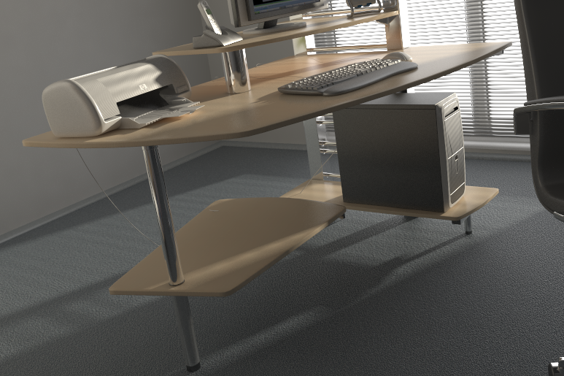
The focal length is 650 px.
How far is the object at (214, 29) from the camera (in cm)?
216.2
